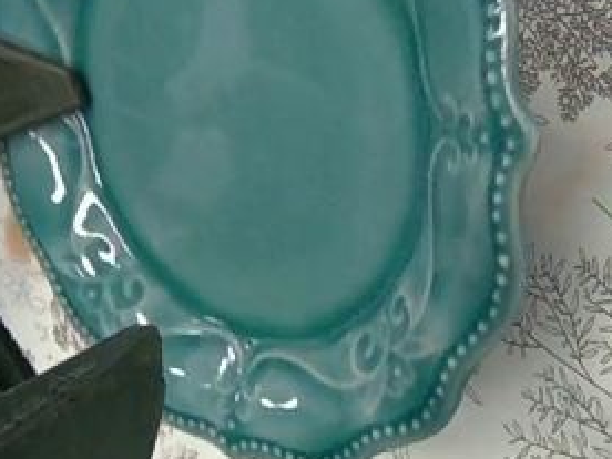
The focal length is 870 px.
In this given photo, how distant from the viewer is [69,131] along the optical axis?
0.969 feet

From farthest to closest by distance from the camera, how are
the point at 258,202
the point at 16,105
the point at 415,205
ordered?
the point at 16,105 > the point at 258,202 > the point at 415,205

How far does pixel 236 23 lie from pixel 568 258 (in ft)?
0.391

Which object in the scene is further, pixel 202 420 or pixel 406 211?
pixel 202 420

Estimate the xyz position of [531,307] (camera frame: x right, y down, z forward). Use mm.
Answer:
(71, 24, 267)

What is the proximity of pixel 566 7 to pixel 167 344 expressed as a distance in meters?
0.163

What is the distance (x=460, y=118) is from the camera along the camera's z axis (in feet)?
0.599

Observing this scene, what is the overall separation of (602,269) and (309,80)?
0.102 meters

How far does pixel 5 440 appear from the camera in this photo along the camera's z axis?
98 mm

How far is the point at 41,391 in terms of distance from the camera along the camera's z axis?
11.4 centimetres

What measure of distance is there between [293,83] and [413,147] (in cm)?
4.3

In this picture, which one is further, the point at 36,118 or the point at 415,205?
the point at 36,118

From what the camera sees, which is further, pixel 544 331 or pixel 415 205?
pixel 544 331

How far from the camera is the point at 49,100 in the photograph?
0.286 metres

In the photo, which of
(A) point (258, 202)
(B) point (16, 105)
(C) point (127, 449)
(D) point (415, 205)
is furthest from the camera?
(B) point (16, 105)

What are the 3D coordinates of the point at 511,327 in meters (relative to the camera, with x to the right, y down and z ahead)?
(0.065, 0.031, 0.272)

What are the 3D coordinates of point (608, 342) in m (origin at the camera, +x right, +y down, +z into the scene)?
(0.088, 0.033, 0.246)

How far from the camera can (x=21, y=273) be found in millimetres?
518

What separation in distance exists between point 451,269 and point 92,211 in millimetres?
145

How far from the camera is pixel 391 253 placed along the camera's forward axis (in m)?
0.223

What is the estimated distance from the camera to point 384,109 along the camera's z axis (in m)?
0.213

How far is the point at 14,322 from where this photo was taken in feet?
1.713

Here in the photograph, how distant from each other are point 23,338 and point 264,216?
0.305 meters
